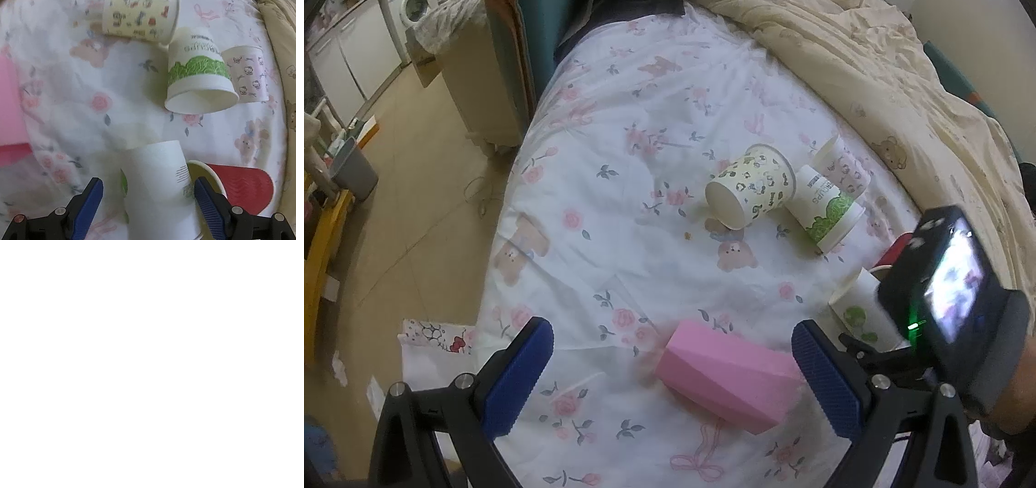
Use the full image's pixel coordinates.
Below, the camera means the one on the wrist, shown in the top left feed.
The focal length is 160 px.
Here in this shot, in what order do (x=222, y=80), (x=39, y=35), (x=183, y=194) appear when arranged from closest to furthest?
(x=183, y=194), (x=222, y=80), (x=39, y=35)

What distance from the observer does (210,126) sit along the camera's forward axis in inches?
7.22

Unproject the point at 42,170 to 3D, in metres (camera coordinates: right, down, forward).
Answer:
(-0.104, 0.046, 0.123)

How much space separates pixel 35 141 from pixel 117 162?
8.7 cm

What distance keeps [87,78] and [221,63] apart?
12.8cm

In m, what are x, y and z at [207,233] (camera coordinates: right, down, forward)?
(0.047, 0.087, 0.092)

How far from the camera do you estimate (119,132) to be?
150 millimetres

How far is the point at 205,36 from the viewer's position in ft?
0.442

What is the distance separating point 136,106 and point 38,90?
0.348 feet

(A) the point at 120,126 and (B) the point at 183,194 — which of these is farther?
(A) the point at 120,126

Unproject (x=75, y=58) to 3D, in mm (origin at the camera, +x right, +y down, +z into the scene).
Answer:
(-77, -67, 147)

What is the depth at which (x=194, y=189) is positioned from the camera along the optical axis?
103 millimetres

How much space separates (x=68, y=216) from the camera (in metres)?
0.063

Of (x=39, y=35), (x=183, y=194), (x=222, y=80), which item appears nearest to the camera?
(x=183, y=194)

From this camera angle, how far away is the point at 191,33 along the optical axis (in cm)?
13.5

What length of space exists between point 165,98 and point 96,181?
0.110 meters

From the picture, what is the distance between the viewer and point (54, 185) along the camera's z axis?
4.91 inches

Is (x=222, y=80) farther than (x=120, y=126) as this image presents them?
No

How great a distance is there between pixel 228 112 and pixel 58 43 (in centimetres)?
23.1

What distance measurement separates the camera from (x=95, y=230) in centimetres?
12.7

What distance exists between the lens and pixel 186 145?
170 millimetres

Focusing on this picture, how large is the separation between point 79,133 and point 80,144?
11 millimetres

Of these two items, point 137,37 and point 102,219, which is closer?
point 102,219
